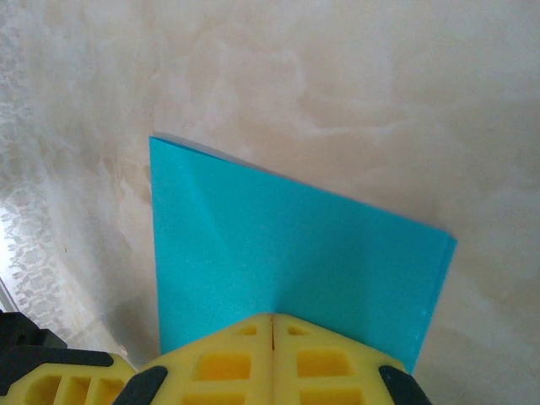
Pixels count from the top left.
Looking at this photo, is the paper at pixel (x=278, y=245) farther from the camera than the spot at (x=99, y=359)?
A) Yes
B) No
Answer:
B
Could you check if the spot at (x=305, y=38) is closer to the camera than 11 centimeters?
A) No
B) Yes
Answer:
B
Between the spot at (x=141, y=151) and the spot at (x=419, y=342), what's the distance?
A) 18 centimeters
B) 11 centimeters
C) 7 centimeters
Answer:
B
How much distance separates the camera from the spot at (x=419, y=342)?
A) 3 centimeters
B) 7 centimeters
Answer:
B
